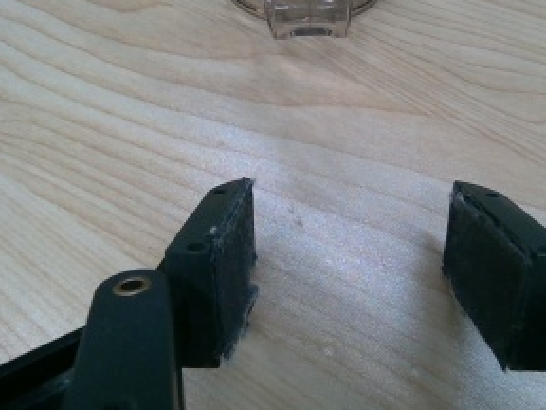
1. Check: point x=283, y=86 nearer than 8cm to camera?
no
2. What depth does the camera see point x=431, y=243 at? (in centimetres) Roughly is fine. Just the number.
11
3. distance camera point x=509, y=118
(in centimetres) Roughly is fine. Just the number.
12
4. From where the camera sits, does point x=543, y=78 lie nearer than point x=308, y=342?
no
